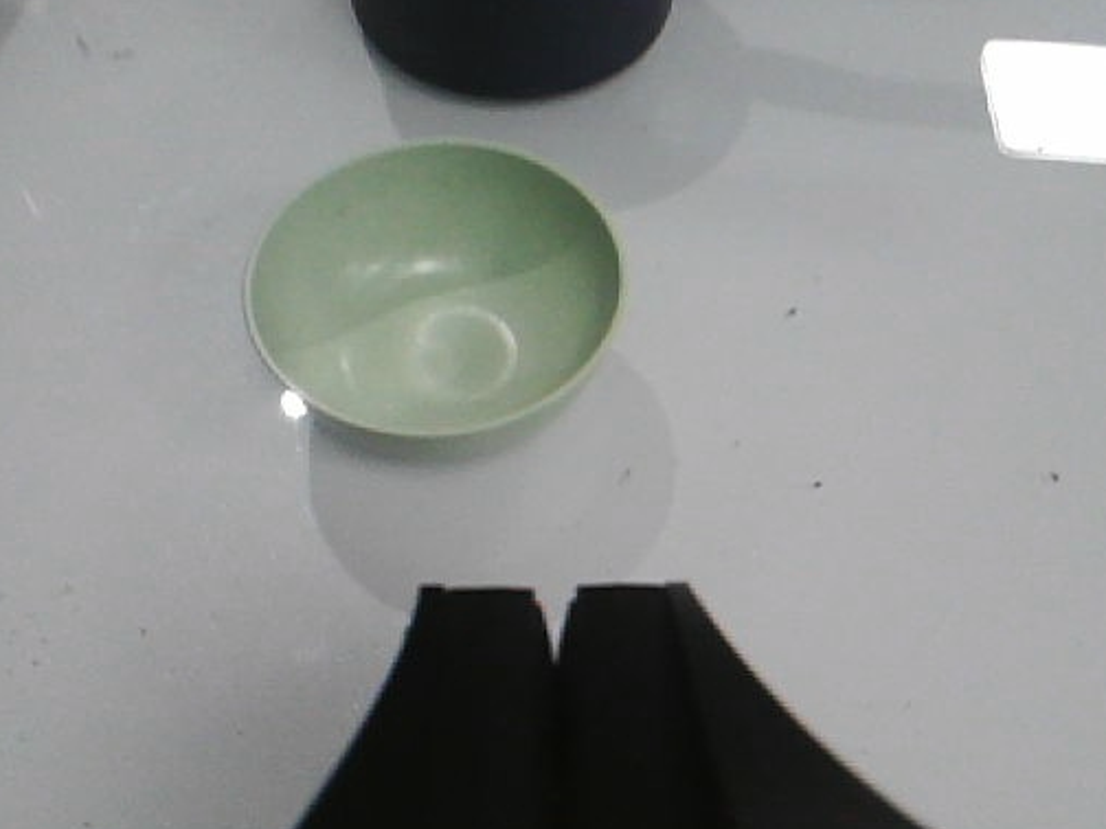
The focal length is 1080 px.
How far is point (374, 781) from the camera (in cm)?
8.3
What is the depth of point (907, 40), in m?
0.542
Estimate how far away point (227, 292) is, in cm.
45.2
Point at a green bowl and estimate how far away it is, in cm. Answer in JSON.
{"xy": [433, 292], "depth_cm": 45.6}
